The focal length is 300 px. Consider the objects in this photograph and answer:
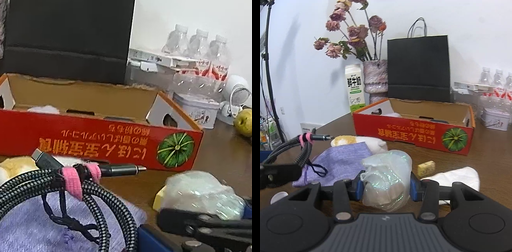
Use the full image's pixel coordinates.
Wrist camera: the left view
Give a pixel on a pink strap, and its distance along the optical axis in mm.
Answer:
(72,182), 164 mm

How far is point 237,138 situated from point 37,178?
24.60 inches

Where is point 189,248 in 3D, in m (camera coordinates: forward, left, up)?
(0.107, -0.026, -0.046)

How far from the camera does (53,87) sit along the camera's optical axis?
0.59 m

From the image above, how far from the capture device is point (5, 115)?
0.37 metres

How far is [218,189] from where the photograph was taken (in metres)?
0.22

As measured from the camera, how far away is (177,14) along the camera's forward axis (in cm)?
73.4

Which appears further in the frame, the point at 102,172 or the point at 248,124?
the point at 248,124

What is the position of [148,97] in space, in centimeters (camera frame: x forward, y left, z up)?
(64.2, -4.9, 6.1)

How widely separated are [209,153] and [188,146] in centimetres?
13.6

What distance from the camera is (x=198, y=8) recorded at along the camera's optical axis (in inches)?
29.24

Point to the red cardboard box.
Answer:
(90, 145)

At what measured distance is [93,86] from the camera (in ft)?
2.00

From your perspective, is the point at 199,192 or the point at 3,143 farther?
the point at 3,143

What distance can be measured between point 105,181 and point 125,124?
8.1 centimetres

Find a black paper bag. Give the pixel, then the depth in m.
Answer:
(72, 20), 0.573 m

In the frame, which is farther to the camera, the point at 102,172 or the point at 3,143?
the point at 3,143

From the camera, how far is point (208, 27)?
2.519 feet

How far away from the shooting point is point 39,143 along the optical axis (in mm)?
395

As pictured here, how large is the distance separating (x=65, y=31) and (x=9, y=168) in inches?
15.37
